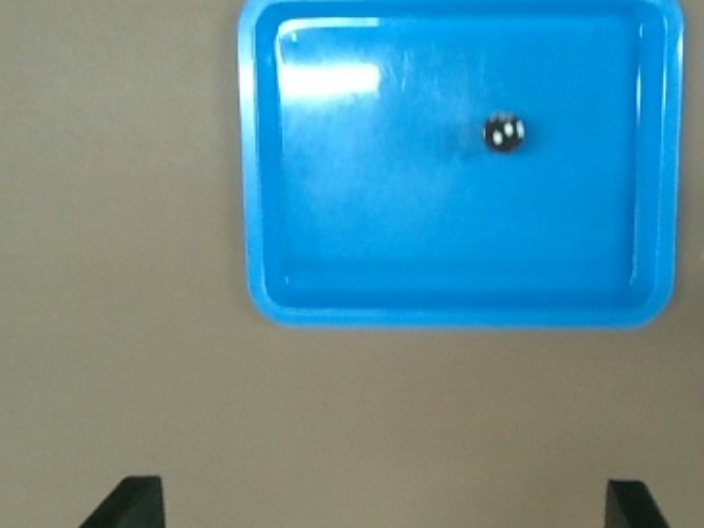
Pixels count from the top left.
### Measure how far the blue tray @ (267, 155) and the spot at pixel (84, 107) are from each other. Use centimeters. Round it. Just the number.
16

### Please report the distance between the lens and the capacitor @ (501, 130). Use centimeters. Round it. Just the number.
54

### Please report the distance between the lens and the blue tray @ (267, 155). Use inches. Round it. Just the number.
24

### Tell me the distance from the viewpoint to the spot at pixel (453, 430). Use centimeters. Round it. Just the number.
64

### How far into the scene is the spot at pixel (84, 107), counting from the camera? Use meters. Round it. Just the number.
0.63

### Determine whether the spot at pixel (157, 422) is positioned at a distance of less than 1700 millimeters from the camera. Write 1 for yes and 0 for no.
1

